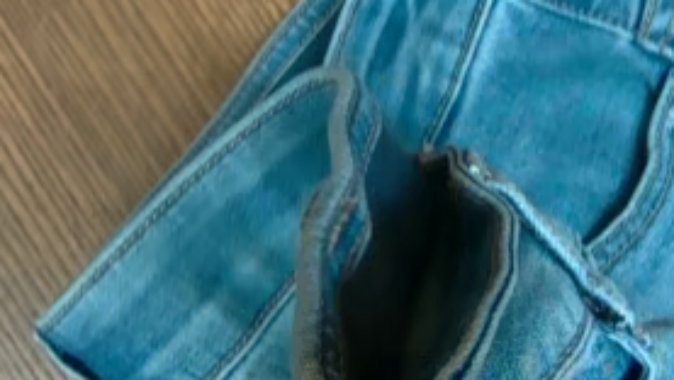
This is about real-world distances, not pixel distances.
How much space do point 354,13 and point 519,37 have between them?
0.05m

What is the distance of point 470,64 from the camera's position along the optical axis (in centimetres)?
22.7

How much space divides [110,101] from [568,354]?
14.8cm

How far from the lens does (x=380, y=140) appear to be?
22.1cm

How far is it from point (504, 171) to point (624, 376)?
6.7 cm

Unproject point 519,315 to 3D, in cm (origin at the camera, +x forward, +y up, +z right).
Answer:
(21.8, -3.5, 5.1)

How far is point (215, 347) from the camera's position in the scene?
0.22 metres

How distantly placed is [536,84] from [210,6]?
0.322ft

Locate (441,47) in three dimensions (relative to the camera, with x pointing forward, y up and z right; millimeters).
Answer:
(227, 41, 31)

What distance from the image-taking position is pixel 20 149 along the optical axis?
9.01 inches

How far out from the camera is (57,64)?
0.23 meters

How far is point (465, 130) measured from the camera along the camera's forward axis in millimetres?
227

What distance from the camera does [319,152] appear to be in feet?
0.73

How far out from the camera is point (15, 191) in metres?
0.23

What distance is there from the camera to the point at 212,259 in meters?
0.22

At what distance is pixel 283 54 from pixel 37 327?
4.07 inches

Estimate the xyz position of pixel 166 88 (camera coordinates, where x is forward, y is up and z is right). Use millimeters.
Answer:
(231, 29, -49)

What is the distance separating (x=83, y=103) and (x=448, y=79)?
105 mm
